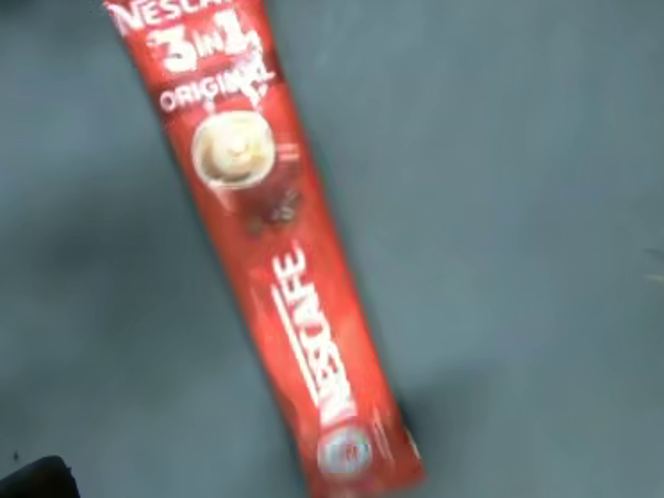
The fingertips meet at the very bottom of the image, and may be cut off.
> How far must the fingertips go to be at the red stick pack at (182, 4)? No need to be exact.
It measures 11 cm.
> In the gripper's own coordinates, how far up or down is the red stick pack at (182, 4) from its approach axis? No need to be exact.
Move the gripper 7 cm up.
